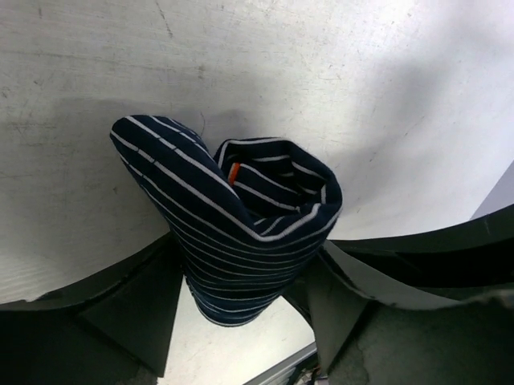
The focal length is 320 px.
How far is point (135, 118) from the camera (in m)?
0.098
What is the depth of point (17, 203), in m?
0.101
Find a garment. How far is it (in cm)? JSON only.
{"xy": [226, 226], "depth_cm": 9.2}
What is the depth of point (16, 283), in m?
0.117
